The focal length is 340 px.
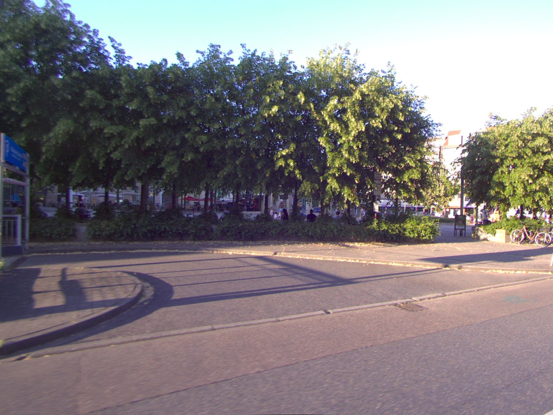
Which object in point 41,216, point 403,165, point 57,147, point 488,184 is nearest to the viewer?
point 57,147

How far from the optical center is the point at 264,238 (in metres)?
14.1

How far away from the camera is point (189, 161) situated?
43.9 feet

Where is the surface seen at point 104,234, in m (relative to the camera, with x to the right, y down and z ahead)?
(-6.48, 0.99, 13.26)

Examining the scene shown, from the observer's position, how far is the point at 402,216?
646 inches

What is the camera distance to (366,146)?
14.1 metres

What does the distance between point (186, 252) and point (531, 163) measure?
18.0m

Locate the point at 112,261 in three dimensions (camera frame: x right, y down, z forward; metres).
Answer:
(-4.20, 1.33, 9.01)

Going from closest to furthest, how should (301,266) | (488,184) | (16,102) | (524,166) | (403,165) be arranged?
(301,266), (16,102), (403,165), (524,166), (488,184)

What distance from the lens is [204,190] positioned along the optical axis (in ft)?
48.7

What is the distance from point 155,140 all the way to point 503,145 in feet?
56.3

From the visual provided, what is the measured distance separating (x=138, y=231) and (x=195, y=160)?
3309 mm

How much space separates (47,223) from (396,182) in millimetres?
14068

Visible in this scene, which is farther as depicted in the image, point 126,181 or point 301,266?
point 126,181

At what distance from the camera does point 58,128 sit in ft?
35.6

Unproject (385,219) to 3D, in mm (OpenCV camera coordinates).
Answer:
(5214, 536, 15913)

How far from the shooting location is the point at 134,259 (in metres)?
9.34

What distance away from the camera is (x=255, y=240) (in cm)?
1305

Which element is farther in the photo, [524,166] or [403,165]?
[524,166]

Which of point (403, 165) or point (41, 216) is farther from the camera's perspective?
point (403, 165)

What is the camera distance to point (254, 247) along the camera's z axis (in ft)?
37.1

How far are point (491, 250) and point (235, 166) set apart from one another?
10159 mm

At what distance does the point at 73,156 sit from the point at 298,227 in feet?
28.4
